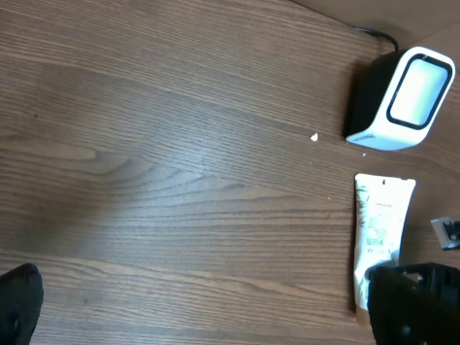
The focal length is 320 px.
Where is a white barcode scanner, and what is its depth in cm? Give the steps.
Pixel: (408, 79)
Edge pixels: (374, 147), (422, 47)
Size in the image = sqrt((422 - 374)**2 + (147 - 47)**2) = 111 px
Physical size ~ 13.5 cm
Distance from the camera = focal length * physical size / size in the image = 320 * 13.5 / 111 = 38.9 cm
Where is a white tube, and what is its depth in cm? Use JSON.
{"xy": [381, 192], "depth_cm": 46.4}
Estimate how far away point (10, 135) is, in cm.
33.3
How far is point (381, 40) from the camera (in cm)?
46.7
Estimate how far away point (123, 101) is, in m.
0.365
